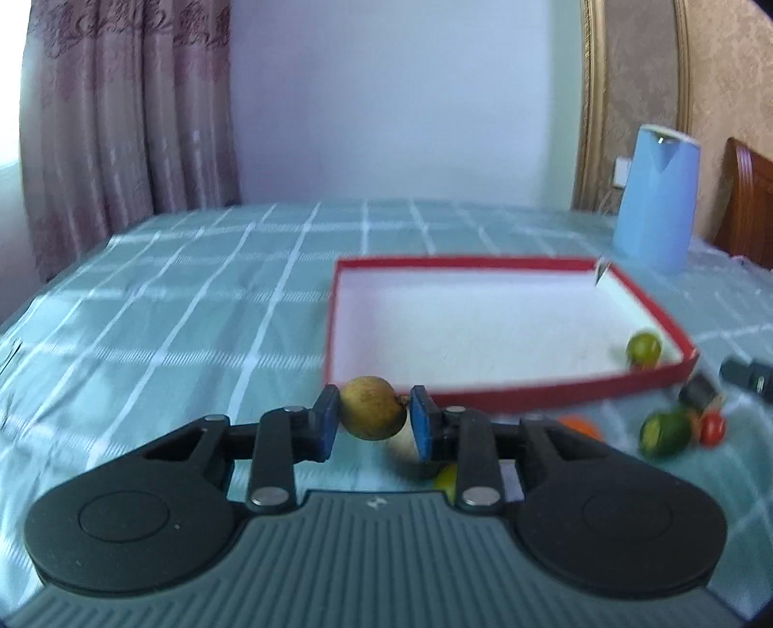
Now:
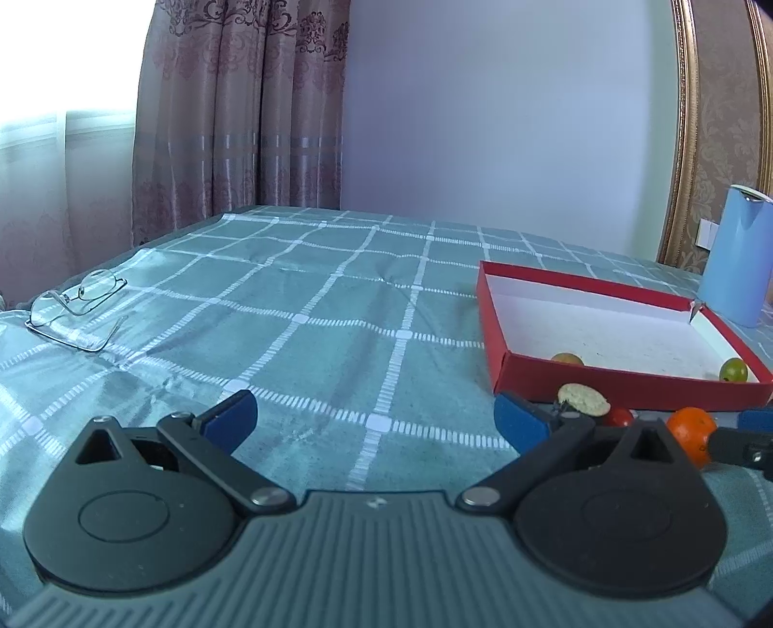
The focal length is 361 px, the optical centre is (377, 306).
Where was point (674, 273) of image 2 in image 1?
[586, 220]
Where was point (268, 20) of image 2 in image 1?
[143, 21]
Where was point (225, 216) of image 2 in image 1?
[112, 240]
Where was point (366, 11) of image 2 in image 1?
out of view
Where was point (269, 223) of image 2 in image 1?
[150, 241]
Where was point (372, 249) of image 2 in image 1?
[242, 255]
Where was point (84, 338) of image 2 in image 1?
out of view
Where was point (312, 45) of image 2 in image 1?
[192, 36]
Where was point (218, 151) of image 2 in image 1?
[106, 168]
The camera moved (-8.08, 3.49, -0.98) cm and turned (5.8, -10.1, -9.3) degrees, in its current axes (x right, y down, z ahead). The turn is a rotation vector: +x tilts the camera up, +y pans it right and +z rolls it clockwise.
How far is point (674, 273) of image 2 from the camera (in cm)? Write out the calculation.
Same point in image 1: (586, 220)
Lens distortion: too large to triangulate
Depth ≈ 59.6 cm
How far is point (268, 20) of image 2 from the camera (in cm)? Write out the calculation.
Same point in image 1: (143, 21)
Lens distortion: too large to triangulate
Depth ≈ 80.5 cm
